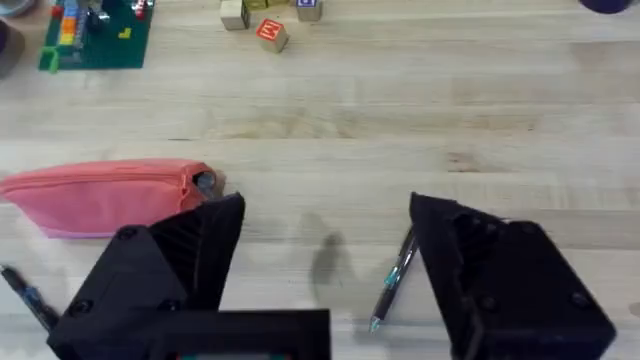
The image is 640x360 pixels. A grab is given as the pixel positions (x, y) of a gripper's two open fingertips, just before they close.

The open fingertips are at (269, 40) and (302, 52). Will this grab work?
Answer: No

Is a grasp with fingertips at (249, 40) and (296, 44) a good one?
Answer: Yes

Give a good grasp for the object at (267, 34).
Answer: [[248, 53], [297, 26]]

